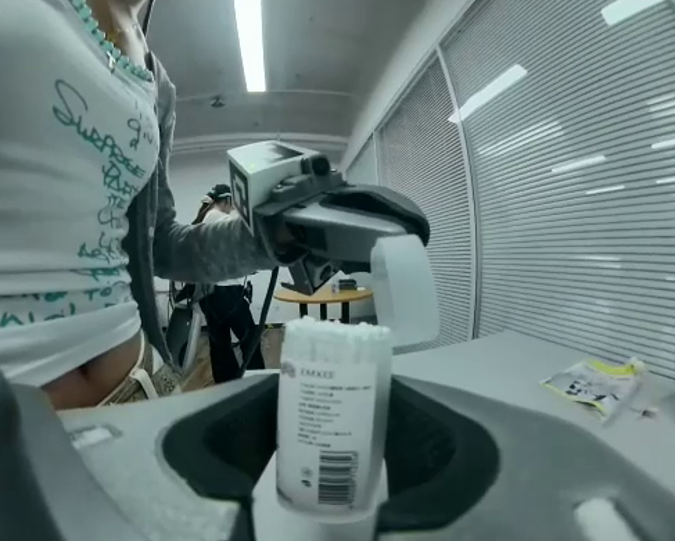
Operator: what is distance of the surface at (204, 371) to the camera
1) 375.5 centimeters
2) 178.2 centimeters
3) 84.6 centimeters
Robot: 2
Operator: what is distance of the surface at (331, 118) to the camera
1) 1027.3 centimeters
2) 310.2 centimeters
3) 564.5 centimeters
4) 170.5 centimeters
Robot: 2
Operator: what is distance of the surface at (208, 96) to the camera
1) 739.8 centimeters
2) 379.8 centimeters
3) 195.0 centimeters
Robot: 3
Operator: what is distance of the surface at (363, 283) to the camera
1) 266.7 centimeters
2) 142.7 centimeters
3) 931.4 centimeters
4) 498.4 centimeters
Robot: 1
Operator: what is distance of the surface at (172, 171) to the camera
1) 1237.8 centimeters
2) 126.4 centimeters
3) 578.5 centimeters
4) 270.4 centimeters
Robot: 4
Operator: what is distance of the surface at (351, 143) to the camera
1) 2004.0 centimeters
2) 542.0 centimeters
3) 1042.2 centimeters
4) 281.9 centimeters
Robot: 4
